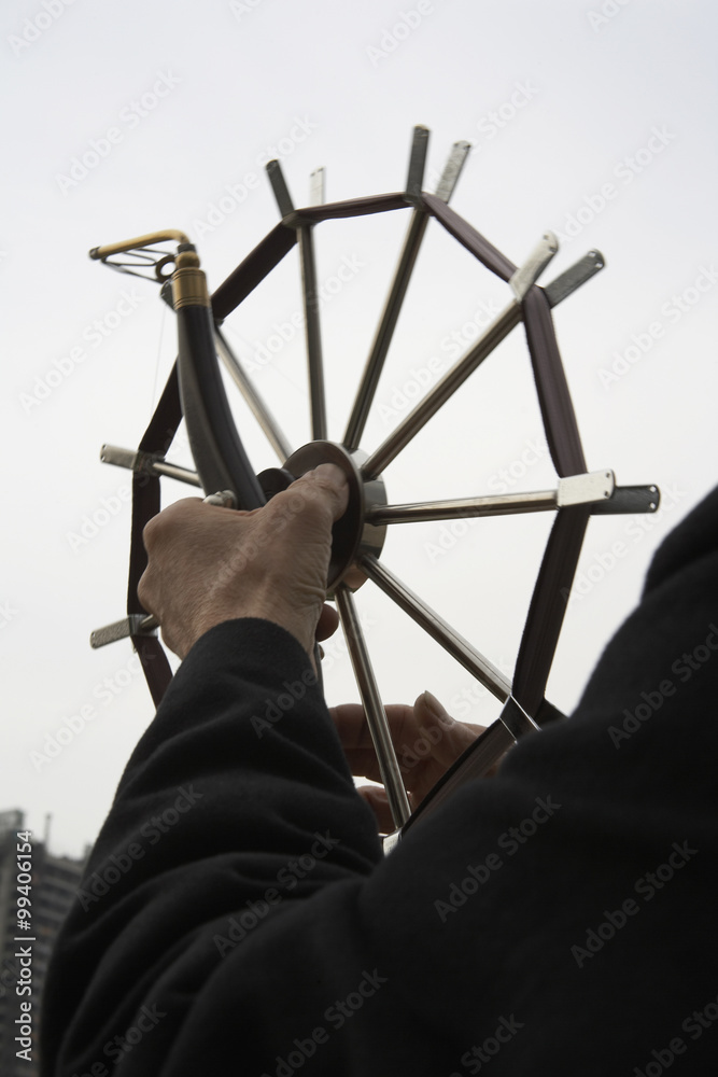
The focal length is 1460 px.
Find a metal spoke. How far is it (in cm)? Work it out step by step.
Pixel: (402, 279)
Opposite edges: (350, 447), (456, 143)
Apparent span = √((456 - 350)² + (447 - 143)²) = 322 px
Actual span ≈ 16.0 cm
Distance = focal length × actual span / apparent span = 1460 × 16.0 / 322 = 72.5 cm
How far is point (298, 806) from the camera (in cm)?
44.5
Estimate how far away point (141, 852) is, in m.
0.439
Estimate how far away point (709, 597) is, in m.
0.390
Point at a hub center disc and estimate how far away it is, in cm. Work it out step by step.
Pixel: (356, 508)
Opposite edges: (328, 442), (363, 582)
Apparent span = √((363 - 328)² + (582 - 442)²) = 144 px
Actual span ≈ 6.8 cm
Distance = focal length × actual span / apparent span = 1460 × 6.8 / 144 = 68.9 cm
